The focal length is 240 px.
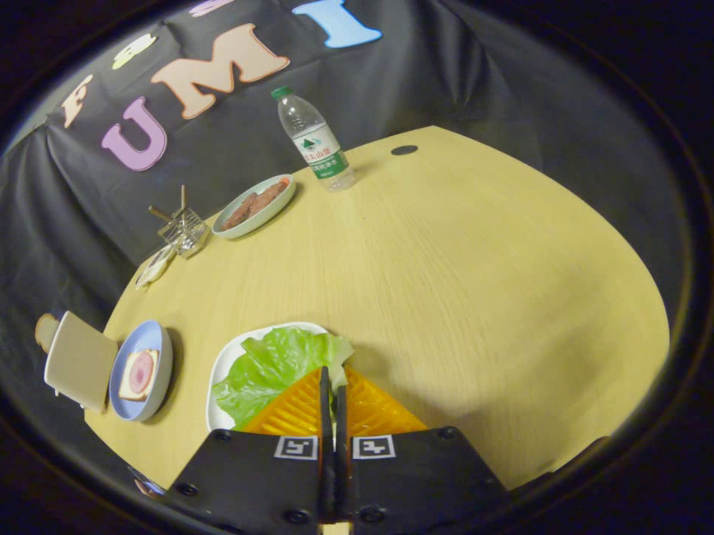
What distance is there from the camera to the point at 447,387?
0.143 metres

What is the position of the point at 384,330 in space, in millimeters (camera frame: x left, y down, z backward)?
(-23, 60, -199)

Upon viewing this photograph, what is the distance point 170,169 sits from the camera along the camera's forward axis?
0.610m

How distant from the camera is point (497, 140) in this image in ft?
1.972

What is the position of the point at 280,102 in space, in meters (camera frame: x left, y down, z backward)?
(0.114, -0.310, -0.291)

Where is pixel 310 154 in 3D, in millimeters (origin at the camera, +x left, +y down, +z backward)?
(74, -219, -365)

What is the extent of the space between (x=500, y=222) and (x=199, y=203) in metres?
0.920

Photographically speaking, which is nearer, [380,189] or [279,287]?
[279,287]

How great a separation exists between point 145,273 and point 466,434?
2.761 ft

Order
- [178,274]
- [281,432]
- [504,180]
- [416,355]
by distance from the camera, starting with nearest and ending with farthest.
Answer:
[281,432], [416,355], [504,180], [178,274]

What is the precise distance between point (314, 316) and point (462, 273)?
15.0 centimetres

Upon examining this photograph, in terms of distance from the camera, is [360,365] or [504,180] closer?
[360,365]

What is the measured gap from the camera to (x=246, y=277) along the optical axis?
33.7cm

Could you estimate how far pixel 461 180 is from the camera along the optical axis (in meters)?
0.320

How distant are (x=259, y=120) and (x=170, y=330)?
695 mm

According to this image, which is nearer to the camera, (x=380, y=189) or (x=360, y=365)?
(x=360, y=365)

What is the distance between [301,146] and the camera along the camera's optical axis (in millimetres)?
356

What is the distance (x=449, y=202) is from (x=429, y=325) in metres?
0.194

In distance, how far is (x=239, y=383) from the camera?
0.160 metres

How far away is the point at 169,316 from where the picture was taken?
1.137ft

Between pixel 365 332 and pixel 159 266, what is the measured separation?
2.084 ft

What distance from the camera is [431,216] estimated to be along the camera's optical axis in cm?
28.4

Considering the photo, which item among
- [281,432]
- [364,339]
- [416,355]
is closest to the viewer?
[281,432]
